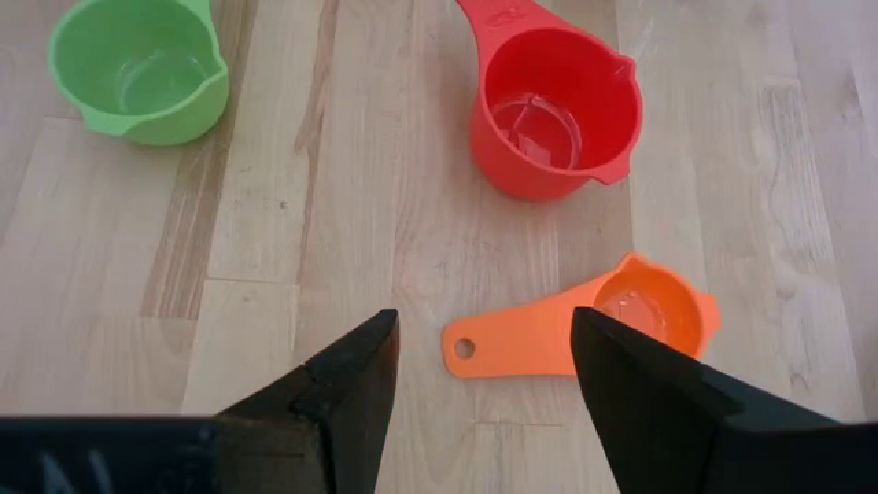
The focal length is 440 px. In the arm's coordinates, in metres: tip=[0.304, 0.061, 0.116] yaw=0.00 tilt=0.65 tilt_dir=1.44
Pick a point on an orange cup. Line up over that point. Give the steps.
Orange cup: at (650, 309)
Spot straight below the gripper: (438, 352)
Gap right in the image ~ 0.115 m
Gap up in the image ~ 0.023 m
Image right, in the arm's axes = (cos(yaw), sin(yaw)) = (cos(0.00), sin(0.00)) = (1.000, 0.000)
Image up, in the arm's axes = (-sin(yaw), cos(yaw)) = (0.000, 1.000)
Move = gap right * image right + gap up * image up = 0.115 * (1.000, 0.000) + 0.023 * (0.000, 1.000) = (0.115, 0.023) m
New position = tip + move = (0.304, 0.061) + (0.115, 0.023) = (0.419, 0.084) m
Distance to move = sqrt(0.115**2 + 0.023**2) = 0.117 m
Lined up already (within 0.02 m)? 0.117 >= 0.02, so no
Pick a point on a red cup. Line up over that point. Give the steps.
Red cup: at (557, 111)
Spot straight below the gripper: (438, 352)
Gap right in the image ~ 0.071 m
Gap up in the image ~ 0.142 m
Image right, in the arm's axes = (cos(yaw), sin(yaw)) = (cos(0.00), sin(0.00)) = (1.000, 0.000)
Image up, in the arm's axes = (-sin(yaw), cos(yaw)) = (0.000, 1.000)
Move = gap right * image right + gap up * image up = 0.071 * (1.000, 0.000) + 0.142 * (0.000, 1.000) = (0.071, 0.142) m
New position = tip + move = (0.304, 0.061) + (0.071, 0.142) = (0.375, 0.203) m
Distance to move = sqrt(0.071**2 + 0.142**2) = 0.159 m
Lined up already (within 0.02 m)? 0.159 >= 0.02, so no
